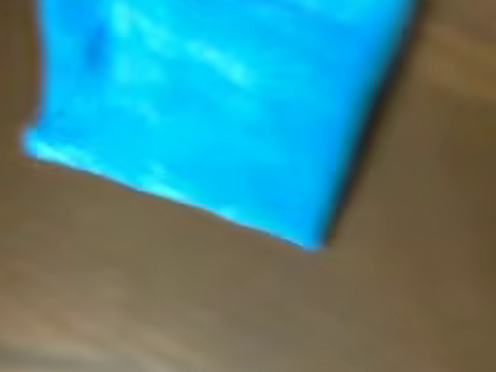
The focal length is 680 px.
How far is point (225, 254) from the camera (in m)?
0.325
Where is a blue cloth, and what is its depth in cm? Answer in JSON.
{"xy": [218, 52], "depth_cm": 30.6}
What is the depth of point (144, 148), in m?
0.304
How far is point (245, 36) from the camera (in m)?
0.307
